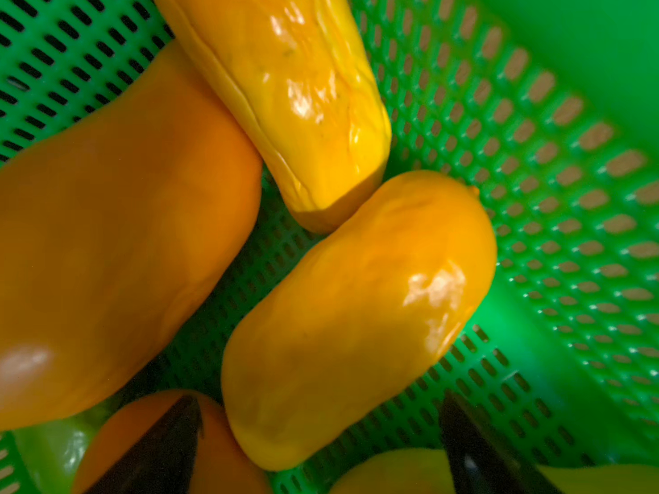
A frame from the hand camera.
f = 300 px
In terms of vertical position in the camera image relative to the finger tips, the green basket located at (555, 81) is further up.
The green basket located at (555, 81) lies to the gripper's right.
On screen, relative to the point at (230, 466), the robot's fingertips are higher.
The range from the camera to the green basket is 2.8 inches.
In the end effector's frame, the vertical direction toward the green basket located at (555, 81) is up.
